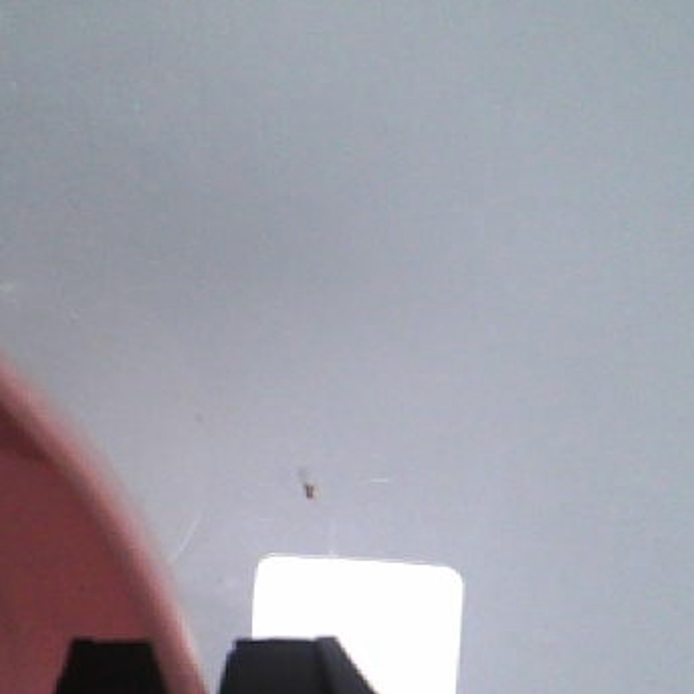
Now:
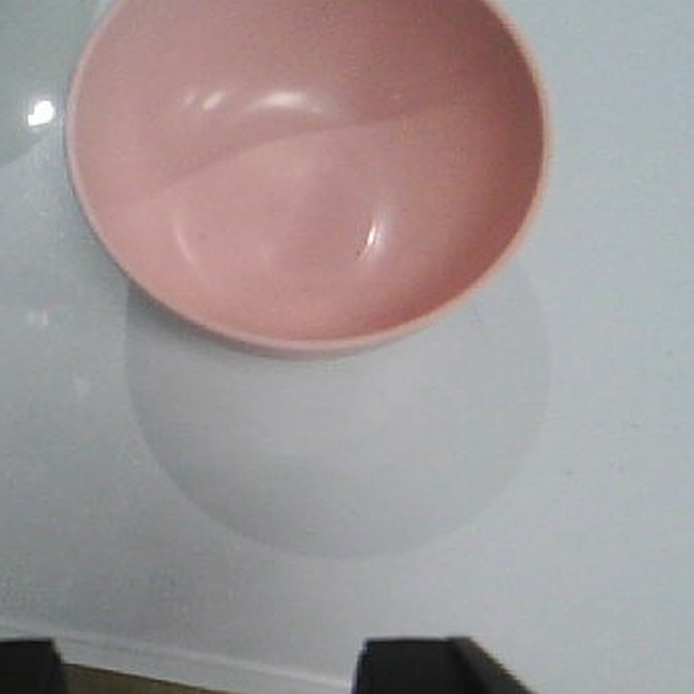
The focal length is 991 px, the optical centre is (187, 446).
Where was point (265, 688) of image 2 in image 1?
out of view
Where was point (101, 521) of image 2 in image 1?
out of view
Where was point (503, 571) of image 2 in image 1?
out of view
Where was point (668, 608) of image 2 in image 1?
out of view
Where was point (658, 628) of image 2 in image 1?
out of view
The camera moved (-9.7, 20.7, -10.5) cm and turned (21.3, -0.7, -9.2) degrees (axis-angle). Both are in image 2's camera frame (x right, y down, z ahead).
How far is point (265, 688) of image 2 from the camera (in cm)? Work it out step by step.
In image 1: out of view, so can't triangulate
Depth by eye ≈ 29.3 cm
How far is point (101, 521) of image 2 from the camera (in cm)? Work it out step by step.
In image 1: out of view, so can't triangulate
Depth by eye ≈ 30.7 cm
